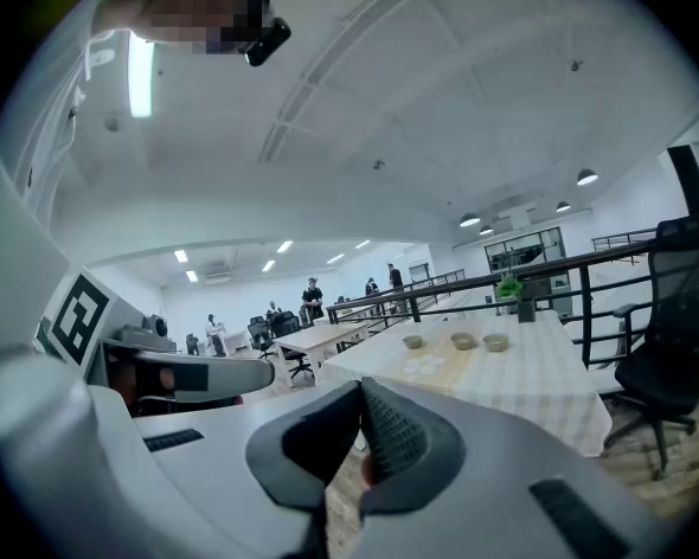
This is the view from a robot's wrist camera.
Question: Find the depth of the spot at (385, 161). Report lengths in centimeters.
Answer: Close to 310.0 cm.

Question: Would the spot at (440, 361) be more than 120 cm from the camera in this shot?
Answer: No

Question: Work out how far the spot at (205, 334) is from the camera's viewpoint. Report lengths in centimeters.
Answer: Its depth is about 474.2 cm.

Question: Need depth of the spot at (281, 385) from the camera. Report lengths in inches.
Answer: Approximately 101.0 in.

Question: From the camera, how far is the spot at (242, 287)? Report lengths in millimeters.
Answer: Its depth is about 5724 mm.

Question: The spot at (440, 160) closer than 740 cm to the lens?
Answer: Yes

